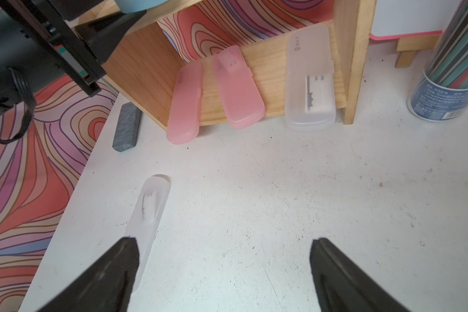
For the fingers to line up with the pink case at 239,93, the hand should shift 2 cm right.
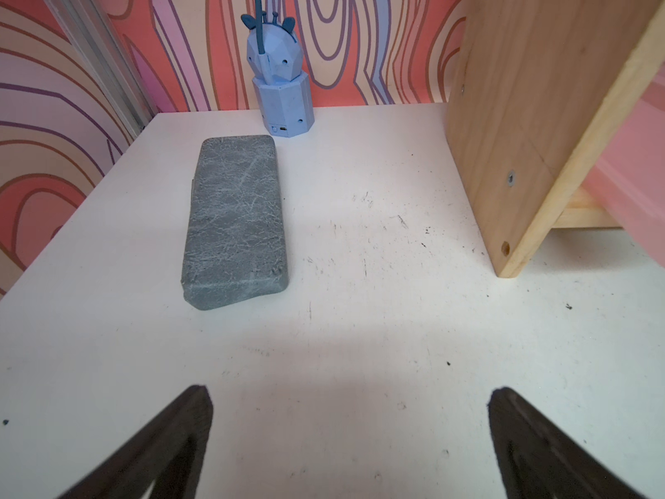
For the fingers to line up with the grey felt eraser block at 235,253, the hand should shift 8 cm left.
